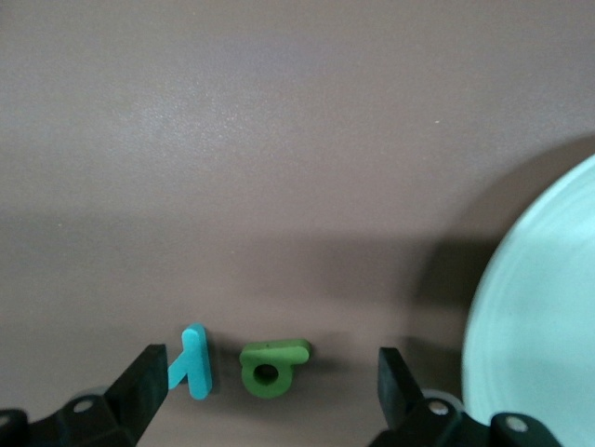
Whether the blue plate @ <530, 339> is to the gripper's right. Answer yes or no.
yes

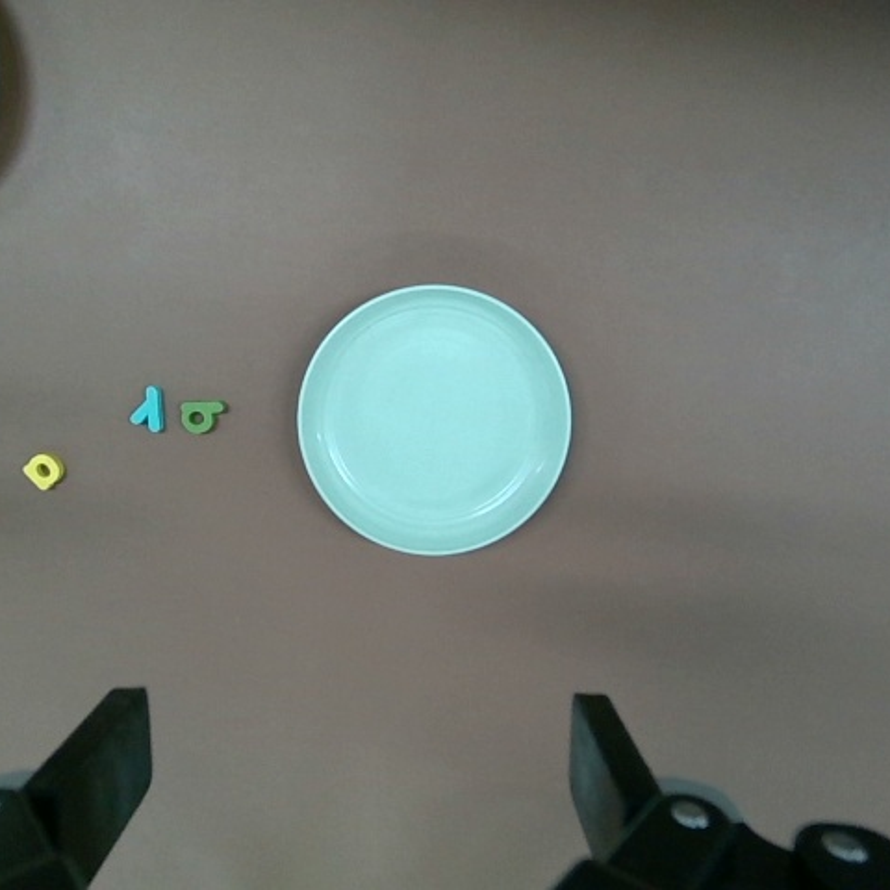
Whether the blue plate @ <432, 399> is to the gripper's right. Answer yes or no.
yes

